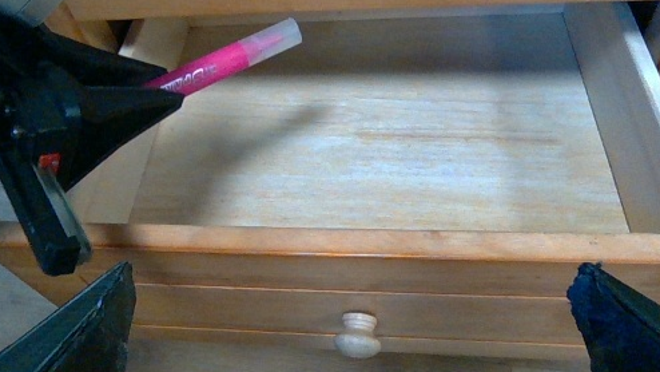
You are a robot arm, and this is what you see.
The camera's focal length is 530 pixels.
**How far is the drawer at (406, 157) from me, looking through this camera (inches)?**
15.2

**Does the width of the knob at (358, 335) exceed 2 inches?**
No.

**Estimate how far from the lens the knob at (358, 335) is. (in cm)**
27.1

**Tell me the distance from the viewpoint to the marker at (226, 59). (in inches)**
11.6

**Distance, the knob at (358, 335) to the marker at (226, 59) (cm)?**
16.3

